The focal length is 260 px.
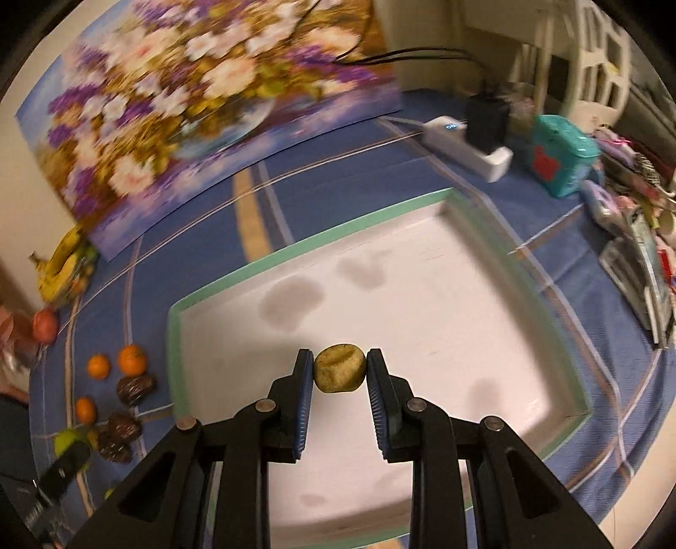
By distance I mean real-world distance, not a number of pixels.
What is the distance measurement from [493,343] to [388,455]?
0.490 feet

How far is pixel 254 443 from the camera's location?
57 millimetres

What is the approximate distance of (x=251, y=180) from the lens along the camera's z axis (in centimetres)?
31.9

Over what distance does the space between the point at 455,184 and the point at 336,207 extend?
13.7 centimetres

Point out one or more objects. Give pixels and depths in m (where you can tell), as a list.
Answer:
- white power strip [465,146]: 0.243 m
- small yellow-brown fruit [339,368]: 0.103 m
- teal box [562,154]
- white tray [321,249]: 0.224 m

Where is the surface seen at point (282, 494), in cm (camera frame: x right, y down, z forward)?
(-4.1, 15.4, 14.6)

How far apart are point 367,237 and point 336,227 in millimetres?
33

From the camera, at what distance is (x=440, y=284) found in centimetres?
20.1

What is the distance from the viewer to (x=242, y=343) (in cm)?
21.0

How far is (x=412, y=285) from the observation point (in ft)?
0.674

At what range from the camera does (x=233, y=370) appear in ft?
0.658

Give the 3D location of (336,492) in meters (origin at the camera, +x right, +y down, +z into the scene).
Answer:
(0.000, 0.144, 0.143)

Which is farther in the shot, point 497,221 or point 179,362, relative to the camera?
point 497,221

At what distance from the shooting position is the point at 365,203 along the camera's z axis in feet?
0.840

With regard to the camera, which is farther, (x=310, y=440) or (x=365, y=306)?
(x=365, y=306)

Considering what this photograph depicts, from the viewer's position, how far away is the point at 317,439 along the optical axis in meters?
0.164

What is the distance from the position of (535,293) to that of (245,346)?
238 mm

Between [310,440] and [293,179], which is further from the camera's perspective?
[293,179]
